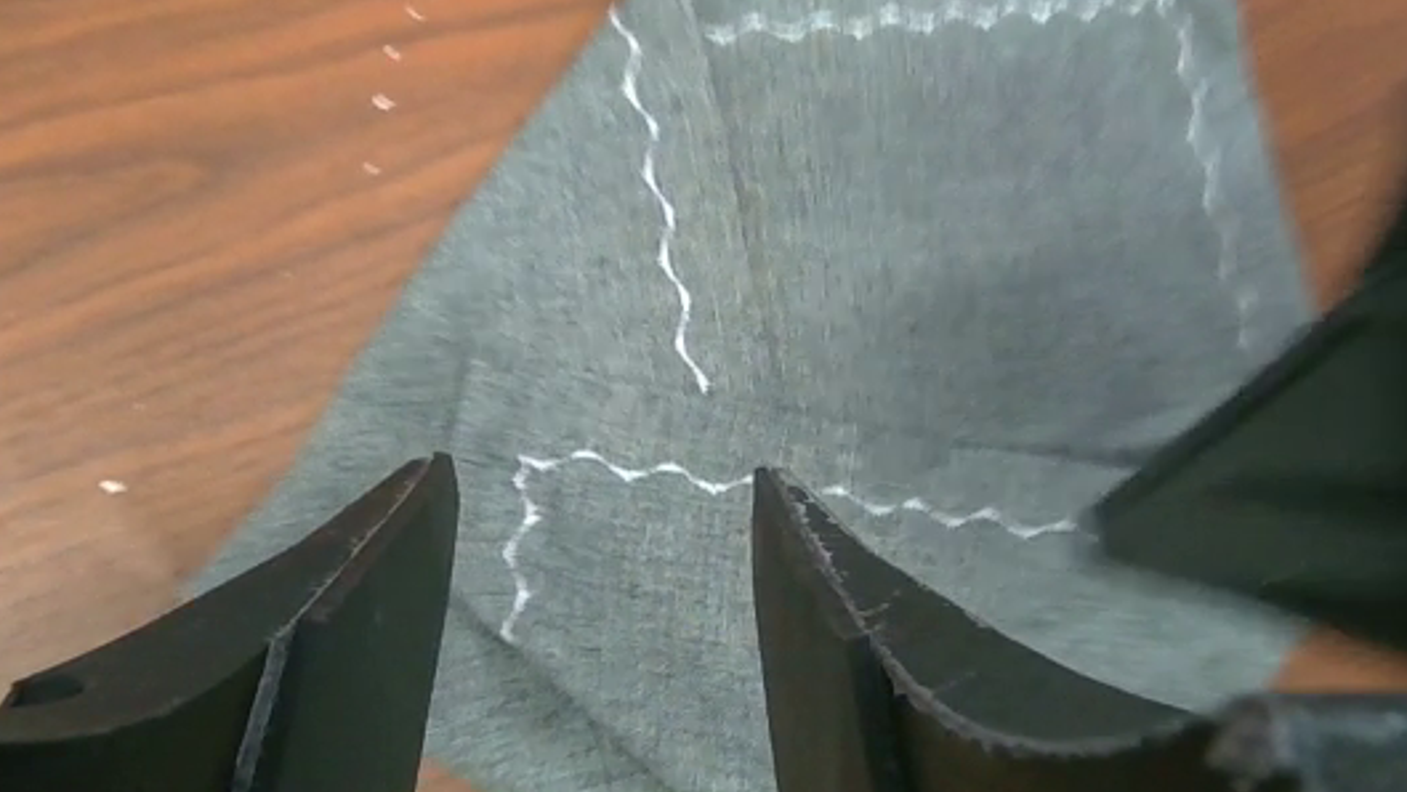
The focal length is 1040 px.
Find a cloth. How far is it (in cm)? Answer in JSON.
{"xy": [897, 216], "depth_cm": 30.4}
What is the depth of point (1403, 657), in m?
0.173
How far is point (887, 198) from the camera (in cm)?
30.4
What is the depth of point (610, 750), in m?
0.249
